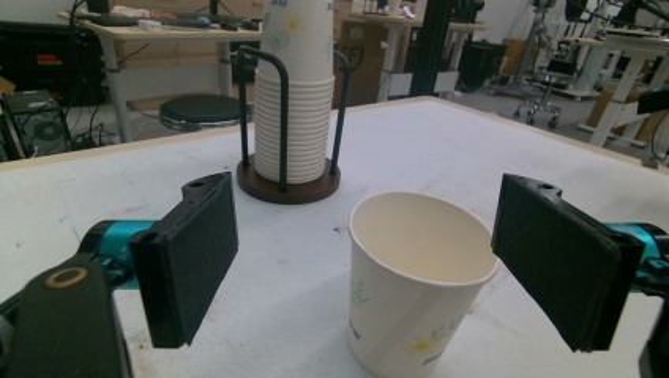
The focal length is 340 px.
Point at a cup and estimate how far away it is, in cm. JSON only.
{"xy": [423, 260], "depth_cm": 19.5}
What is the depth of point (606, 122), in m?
2.346
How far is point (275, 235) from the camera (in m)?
0.277
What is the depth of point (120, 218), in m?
0.274
